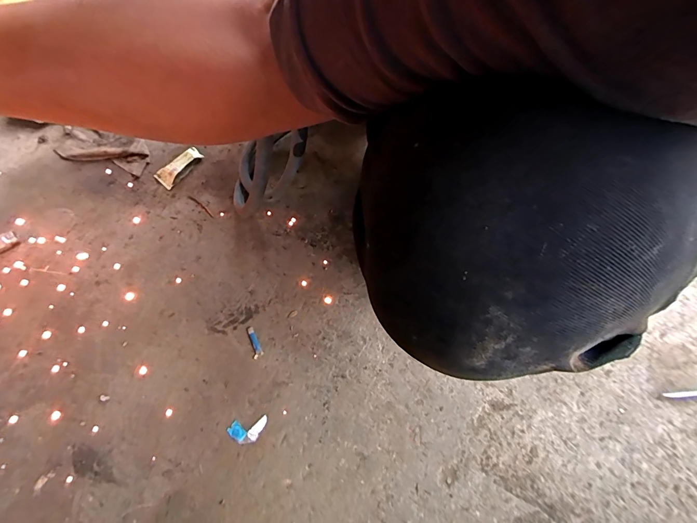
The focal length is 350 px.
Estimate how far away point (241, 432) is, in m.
0.423
